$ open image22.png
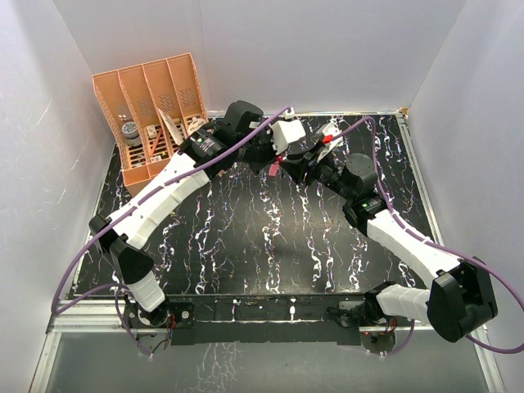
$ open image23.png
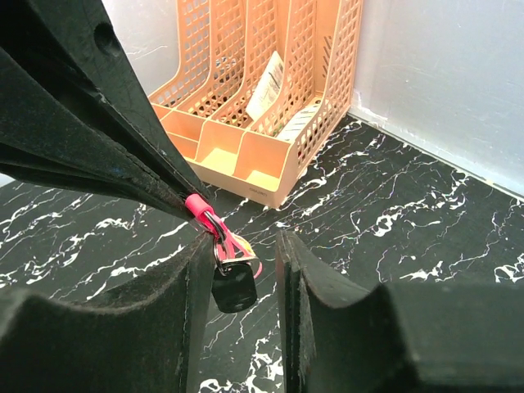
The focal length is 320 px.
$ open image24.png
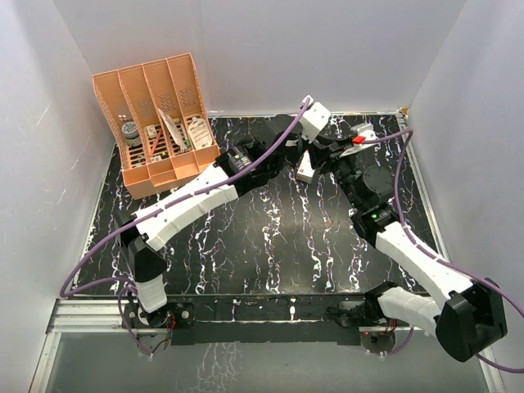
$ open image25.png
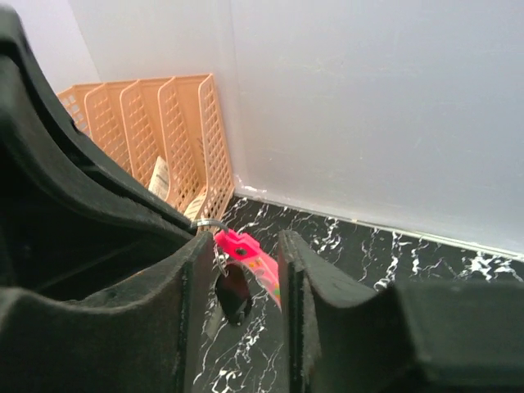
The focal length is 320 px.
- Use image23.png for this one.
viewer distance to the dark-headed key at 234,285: 0.145 meters
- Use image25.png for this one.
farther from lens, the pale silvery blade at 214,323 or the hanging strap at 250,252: the pale silvery blade
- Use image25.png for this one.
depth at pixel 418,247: 0.563 meters
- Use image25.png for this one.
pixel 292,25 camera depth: 0.530 meters
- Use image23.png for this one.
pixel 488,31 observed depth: 0.428 meters
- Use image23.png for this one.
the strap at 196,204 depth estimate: 0.134 meters
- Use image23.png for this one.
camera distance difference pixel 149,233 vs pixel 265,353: 0.136 meters
